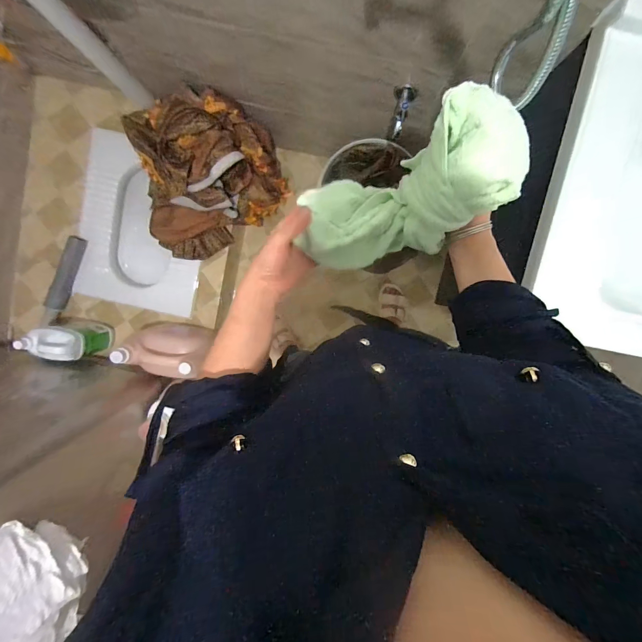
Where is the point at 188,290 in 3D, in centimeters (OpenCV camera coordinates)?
(-48.4, -11.1, 120.2)

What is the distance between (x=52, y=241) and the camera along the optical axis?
109.7 cm

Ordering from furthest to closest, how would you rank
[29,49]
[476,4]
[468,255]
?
1. [29,49]
2. [476,4]
3. [468,255]

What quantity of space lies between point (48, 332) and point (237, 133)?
777 mm

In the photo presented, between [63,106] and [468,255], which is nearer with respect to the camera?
[468,255]

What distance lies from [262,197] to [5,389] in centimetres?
85.6

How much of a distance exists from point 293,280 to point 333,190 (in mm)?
121

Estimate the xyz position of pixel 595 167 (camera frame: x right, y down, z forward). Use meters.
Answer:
(0.421, -0.235, 0.506)

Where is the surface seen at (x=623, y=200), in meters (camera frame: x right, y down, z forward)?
(0.497, -0.198, 0.543)

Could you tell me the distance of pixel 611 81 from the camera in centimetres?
47.6

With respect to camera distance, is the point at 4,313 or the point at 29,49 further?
the point at 4,313

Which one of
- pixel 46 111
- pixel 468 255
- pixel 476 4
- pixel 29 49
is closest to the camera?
pixel 468 255

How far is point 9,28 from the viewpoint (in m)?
0.810

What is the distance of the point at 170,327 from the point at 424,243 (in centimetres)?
80.8

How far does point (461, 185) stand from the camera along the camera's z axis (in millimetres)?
350

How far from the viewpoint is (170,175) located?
92.4cm

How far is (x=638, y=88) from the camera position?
0.487m

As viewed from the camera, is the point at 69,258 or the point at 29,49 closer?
the point at 29,49

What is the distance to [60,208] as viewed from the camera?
1.091 meters

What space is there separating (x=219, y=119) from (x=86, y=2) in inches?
12.39

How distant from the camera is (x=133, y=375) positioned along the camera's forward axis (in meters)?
1.117

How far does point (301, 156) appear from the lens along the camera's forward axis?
1.214 metres

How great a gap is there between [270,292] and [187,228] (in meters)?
0.764
